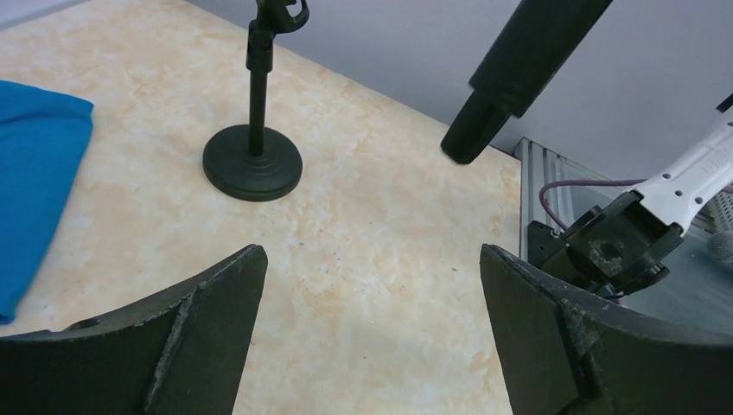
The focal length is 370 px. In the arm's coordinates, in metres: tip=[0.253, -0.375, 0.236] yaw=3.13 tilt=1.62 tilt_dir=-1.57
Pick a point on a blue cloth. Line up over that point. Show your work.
Blue cloth: pixel (44, 117)
Where the gripper would land: (298, 406)
Error right in the picture: about -0.292 m
Error up in the picture: about 0.227 m
Picture right, in the arm's axes = (cos(yaw), sin(yaw)) = (cos(3.13), sin(3.13)) = (-1.000, 0.012)
Picture up, in the arm's axes = (-sin(yaw), cos(yaw)) = (-0.012, -1.000)
Move = error right * picture right + error up * picture up = -0.292 * (-1.000, 0.012) + 0.227 * (-0.012, -1.000) = (0.289, -0.231) m
New position = tip + move = (0.253, -0.375) + (0.289, -0.231) = (0.542, -0.606) m
Length of the move = sqrt(0.289^2 + (-0.231)^2) = 0.370 m
Lined up before moving (within 0.02 m)? 0.370 >= 0.02, so no
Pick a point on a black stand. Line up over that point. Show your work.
Black stand: pixel (252, 162)
Where the gripper would land: (298, 406)
Error right in the picture: about -0.090 m
Error up in the picture: about 0.237 m
Picture right, in the arm's axes = (cos(yaw), sin(yaw)) = (cos(3.13), sin(3.13)) = (-1.000, 0.012)
Picture up, in the arm's axes = (-sin(yaw), cos(yaw)) = (-0.012, -1.000)
Move = error right * picture right + error up * picture up = -0.090 * (-1.000, 0.012) + 0.237 * (-0.012, -1.000) = (0.087, -0.238) m
New position = tip + move = (0.253, -0.375) + (0.087, -0.238) = (0.340, -0.613) m
Length of the move = sqrt(0.087^2 + (-0.238)^2) = 0.253 m
Lined up before moving (within 0.02 m)? 0.253 >= 0.02, so no
